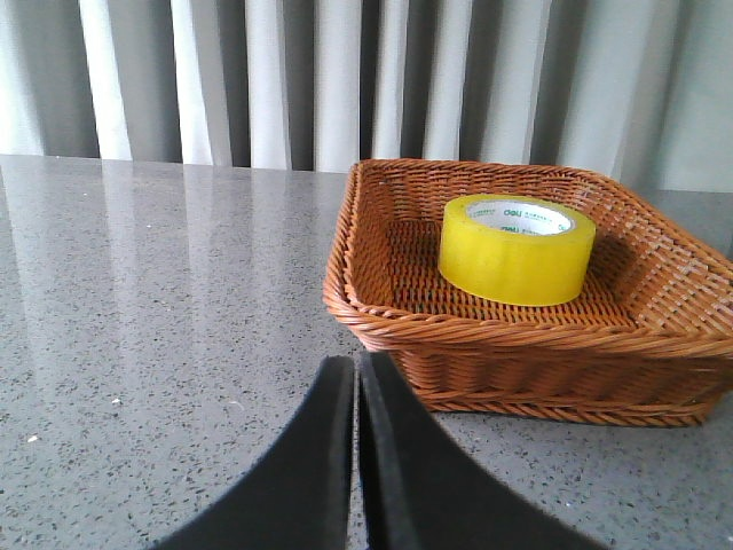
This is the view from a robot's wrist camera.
[request] Work out how far the surface at x=215, y=250 is from the camera's viewpoint.
[1] 515 mm
[2] 1131 mm
[reply] 1
[request] I want to know how far the surface at x=141, y=25 is from the camera.
[1] 346 mm
[2] 724 mm
[3] 165 mm
[4] 1518 mm
[reply] 2
[request] How far is the surface at x=87, y=40 from me, looking through this camera?
[1] 708 mm
[2] 2055 mm
[3] 3501 mm
[4] 1207 mm
[reply] 1
[request] What's the as-the-crow-flies distance from the surface at x=65, y=430 to the surface at x=528, y=99?
[1] 962 mm
[2] 282 mm
[3] 424 mm
[4] 639 mm
[reply] 4
[request] which is nearer, the surface at x=65, y=430 or the surface at x=528, y=99
[1] the surface at x=528, y=99
[2] the surface at x=65, y=430
[reply] 2
[request] How far is the surface at x=213, y=160 from where the picture was taken?
[1] 2933 mm
[2] 1497 mm
[3] 764 mm
[reply] 3
[request] depth from camera for the surface at x=387, y=31
[1] 710 mm
[2] 331 mm
[3] 72 mm
[4] 154 mm
[reply] 1
